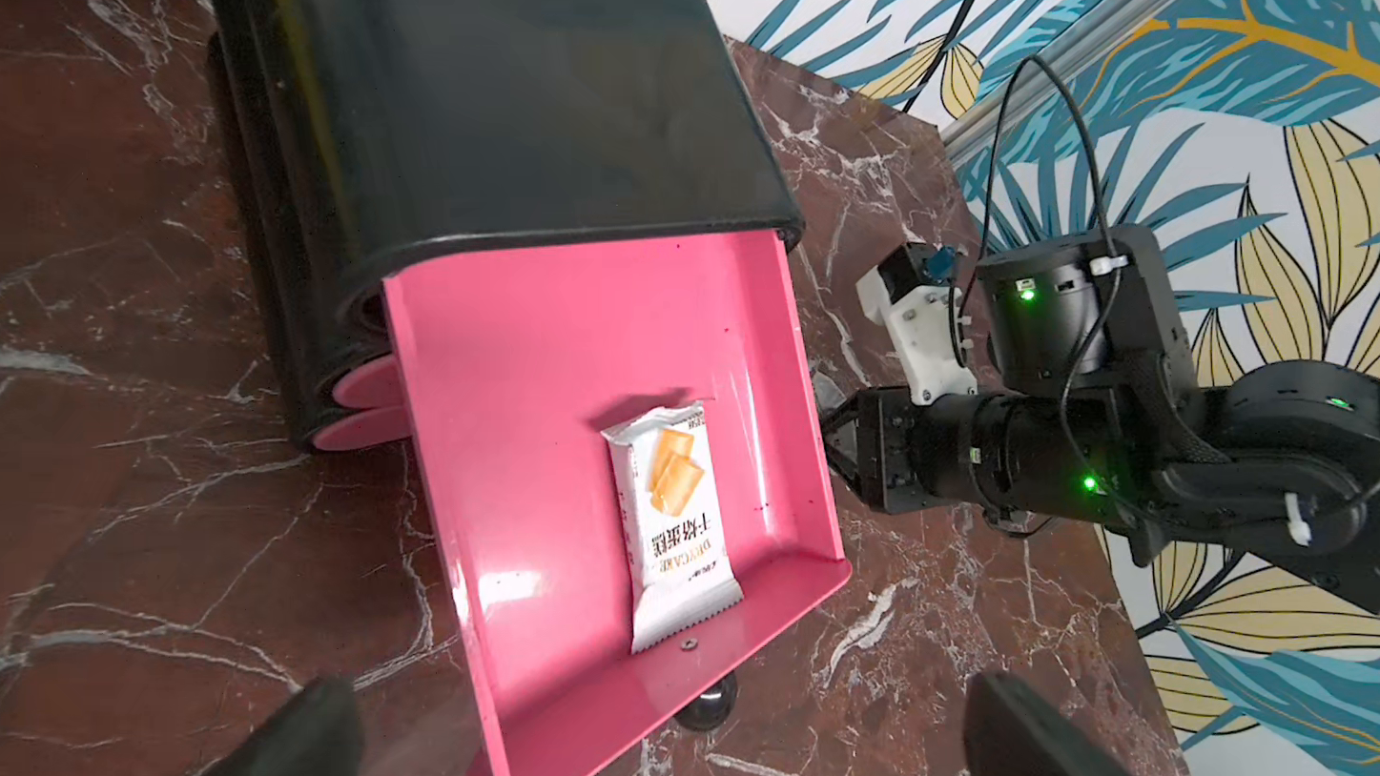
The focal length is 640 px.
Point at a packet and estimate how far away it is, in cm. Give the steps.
Location: (685, 586)
Opposite edges: (644, 414), (688, 627)
Size in pixels = √((688 - 644)² + (627 - 414)²) = 217 px
Physical size ≈ 8.4 cm
Depth = focal length × physical size / size in pixels = 640 × 8.4 / 217 = 24.8 cm
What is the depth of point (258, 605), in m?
0.270
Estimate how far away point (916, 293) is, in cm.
38.4
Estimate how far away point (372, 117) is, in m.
0.191
